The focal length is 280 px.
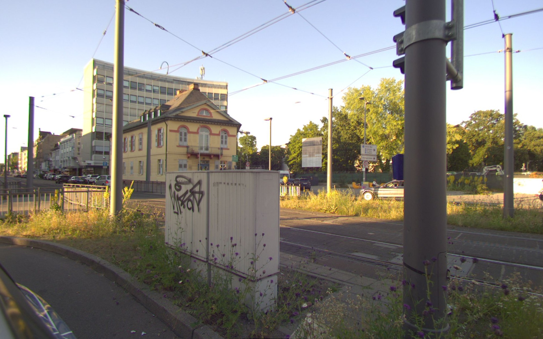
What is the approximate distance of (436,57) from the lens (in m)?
1.85

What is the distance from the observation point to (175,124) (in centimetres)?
3695

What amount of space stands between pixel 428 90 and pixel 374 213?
32.2 feet

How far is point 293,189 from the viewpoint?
1841 centimetres

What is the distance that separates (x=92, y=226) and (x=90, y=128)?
70340 millimetres

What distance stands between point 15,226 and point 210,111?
3267 cm

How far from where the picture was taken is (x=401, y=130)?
5574 cm

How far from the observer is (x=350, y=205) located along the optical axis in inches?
482

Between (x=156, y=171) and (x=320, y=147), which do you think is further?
(x=320, y=147)

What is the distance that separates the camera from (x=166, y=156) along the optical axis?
120 ft

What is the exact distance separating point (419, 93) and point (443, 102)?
0.55 ft

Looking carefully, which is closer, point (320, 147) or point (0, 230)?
point (0, 230)

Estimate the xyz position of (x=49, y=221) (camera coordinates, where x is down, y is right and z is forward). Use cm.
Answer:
(138, -578, 750)

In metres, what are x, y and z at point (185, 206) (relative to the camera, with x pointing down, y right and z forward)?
(1.82, -4.06, 13.99)

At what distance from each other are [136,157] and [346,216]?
41.2 m

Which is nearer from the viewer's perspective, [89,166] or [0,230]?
[0,230]

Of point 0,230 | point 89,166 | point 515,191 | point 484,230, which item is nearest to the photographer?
point 0,230

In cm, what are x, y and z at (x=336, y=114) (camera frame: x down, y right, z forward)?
(-1157, 1537, 6260)

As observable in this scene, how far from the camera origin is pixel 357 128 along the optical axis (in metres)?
64.7

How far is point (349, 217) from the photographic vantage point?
1054 cm

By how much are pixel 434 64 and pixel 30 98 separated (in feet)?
79.1

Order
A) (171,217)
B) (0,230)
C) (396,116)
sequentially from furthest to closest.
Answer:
(396,116)
(171,217)
(0,230)

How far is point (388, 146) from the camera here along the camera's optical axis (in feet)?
189
